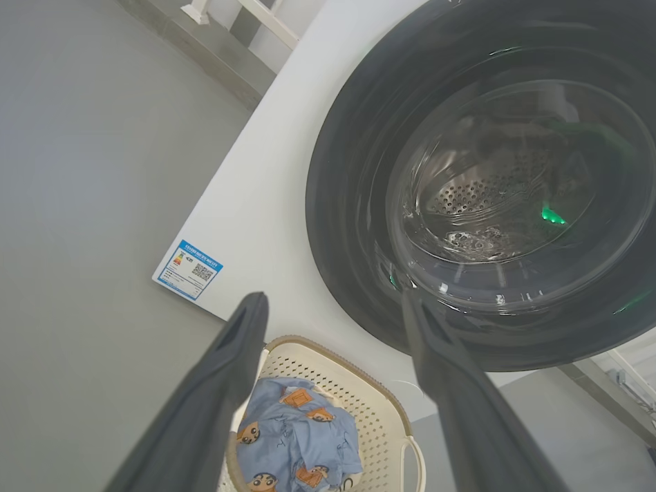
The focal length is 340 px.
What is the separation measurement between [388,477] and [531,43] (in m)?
0.565

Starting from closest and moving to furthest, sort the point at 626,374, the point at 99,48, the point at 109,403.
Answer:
the point at 109,403
the point at 99,48
the point at 626,374

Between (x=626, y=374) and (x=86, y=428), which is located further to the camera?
(x=626, y=374)

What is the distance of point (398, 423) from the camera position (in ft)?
1.760

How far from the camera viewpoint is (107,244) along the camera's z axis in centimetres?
54.2

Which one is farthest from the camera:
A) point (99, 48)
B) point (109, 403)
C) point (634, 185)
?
point (99, 48)

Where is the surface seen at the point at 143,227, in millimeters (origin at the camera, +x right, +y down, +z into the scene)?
(-315, -31, 596)

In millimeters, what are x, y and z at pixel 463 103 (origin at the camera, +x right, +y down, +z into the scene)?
(134, -140, 328)

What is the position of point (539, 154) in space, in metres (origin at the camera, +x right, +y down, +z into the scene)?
(0.243, -0.105, 0.378)

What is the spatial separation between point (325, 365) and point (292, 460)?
0.133 meters

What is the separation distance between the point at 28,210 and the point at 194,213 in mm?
261

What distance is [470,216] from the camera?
0.451 metres

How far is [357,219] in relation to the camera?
39.3 cm

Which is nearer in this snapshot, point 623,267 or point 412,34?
point 412,34

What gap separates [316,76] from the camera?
32.7 centimetres

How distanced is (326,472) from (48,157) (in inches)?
25.14

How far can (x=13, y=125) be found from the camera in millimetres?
546

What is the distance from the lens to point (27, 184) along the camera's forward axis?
1.674ft

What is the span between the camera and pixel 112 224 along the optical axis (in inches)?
22.21

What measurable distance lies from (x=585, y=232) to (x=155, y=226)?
25.87 inches

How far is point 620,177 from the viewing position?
352 millimetres

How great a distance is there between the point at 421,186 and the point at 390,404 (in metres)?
0.352
